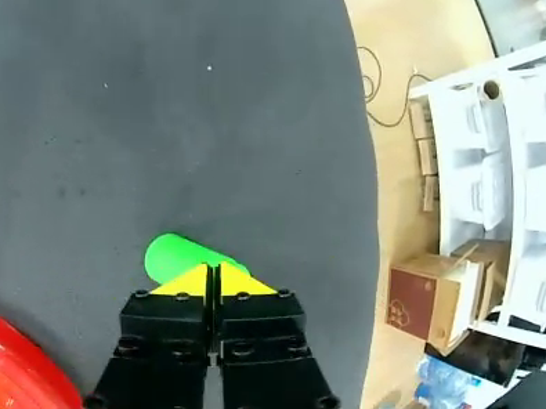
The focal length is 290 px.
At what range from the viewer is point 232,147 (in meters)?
0.16

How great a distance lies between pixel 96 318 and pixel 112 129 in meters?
0.11

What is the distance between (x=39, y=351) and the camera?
0.12 meters

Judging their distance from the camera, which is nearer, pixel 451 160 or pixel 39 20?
pixel 39 20

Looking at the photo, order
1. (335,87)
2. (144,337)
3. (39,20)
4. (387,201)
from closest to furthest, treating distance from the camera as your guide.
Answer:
(144,337) → (39,20) → (335,87) → (387,201)

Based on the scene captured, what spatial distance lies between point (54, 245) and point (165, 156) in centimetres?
8.0

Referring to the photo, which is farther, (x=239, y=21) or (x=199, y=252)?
(x=239, y=21)

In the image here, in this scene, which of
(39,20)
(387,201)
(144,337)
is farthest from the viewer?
(387,201)

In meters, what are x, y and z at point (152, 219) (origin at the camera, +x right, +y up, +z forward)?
(-0.063, -0.009, 0.146)

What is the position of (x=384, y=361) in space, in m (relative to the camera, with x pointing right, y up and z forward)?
(0.623, -0.848, 1.323)

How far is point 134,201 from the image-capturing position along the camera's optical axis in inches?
5.55

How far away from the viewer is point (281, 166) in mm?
171

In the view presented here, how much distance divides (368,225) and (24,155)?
0.725 feet

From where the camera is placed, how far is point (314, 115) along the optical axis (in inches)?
7.00

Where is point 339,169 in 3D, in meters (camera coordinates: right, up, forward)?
(0.044, 0.022, 0.187)

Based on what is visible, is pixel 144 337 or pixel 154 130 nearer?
pixel 144 337

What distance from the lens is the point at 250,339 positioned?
76 mm

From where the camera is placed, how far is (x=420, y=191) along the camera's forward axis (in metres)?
1.28

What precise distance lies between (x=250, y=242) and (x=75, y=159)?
0.11 metres

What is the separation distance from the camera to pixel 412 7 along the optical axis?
1.26 meters

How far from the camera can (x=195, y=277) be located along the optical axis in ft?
0.34

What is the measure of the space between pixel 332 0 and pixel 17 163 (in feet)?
0.79

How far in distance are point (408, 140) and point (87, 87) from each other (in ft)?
4.40
